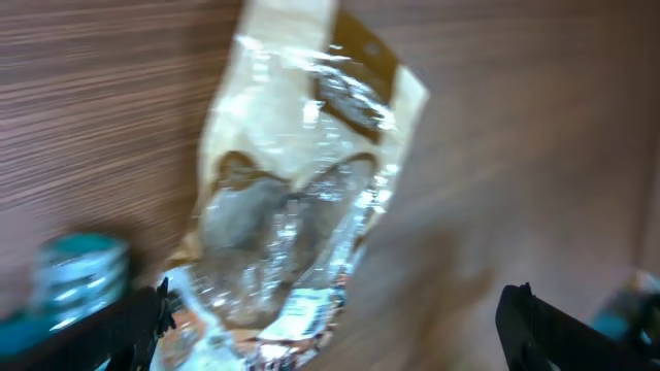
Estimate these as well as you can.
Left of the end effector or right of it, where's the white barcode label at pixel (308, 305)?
left
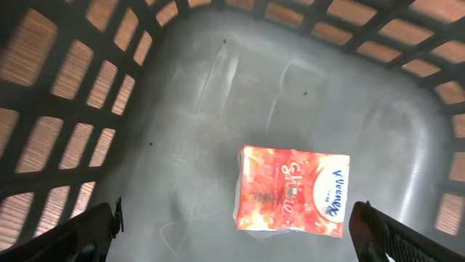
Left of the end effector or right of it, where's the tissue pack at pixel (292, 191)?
right
